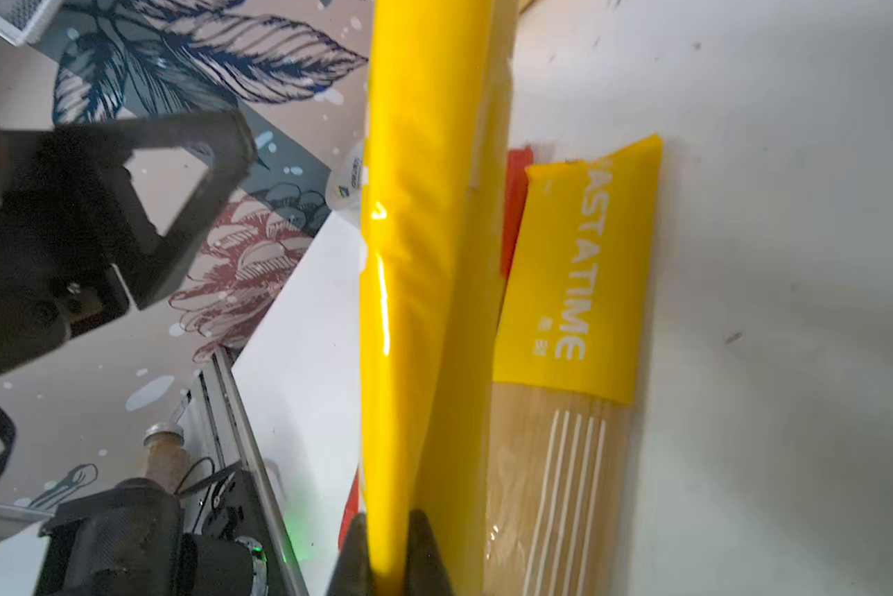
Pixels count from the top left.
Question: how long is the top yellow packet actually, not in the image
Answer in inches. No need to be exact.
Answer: 5 in

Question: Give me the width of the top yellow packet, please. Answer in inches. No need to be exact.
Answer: 3 in

